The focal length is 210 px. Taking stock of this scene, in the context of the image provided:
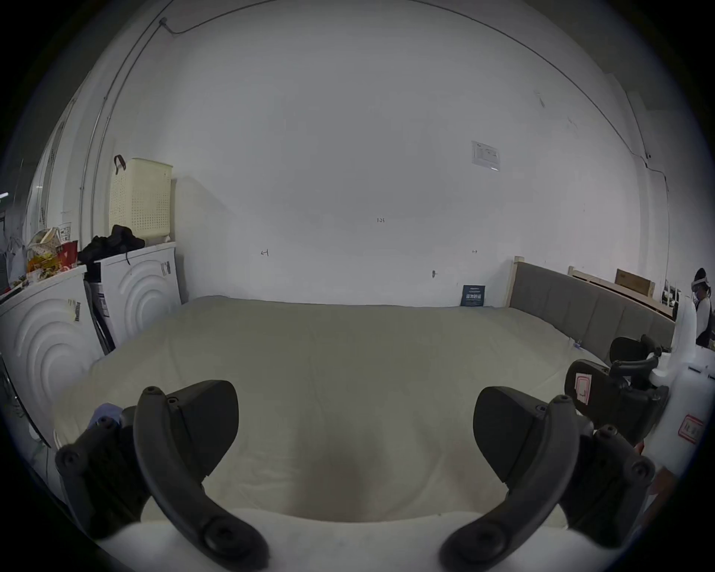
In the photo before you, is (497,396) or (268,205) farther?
(268,205)

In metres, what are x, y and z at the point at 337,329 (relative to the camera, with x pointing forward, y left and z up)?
(0.846, 0.085, -0.171)

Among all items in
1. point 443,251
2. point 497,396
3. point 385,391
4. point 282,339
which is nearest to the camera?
point 497,396

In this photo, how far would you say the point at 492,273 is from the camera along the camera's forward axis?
120.6 cm

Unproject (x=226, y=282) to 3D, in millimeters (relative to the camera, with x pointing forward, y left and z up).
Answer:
(1144, 814, 31)

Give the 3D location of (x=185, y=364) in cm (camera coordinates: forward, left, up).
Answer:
(48.8, 54.0, -24.2)

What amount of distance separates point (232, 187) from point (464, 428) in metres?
1.47

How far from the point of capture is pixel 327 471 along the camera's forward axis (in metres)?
0.28

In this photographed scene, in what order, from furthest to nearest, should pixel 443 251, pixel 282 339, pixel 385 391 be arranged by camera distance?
pixel 443 251 > pixel 282 339 > pixel 385 391

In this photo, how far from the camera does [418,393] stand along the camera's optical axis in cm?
49.5

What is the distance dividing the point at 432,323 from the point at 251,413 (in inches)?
32.43

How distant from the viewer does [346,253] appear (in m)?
1.14

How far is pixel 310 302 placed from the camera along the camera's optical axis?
3.937 ft

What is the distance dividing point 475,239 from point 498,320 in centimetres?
50.7

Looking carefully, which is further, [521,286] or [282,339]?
[521,286]

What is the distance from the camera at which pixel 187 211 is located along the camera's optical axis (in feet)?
3.31

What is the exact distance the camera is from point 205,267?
1113 millimetres

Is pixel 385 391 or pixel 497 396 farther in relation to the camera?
pixel 385 391

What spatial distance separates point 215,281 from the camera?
1139mm

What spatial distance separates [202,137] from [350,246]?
124.0 cm

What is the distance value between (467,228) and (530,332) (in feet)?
2.28

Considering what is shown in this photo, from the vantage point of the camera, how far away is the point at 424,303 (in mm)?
1237

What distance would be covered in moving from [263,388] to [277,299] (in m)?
0.77
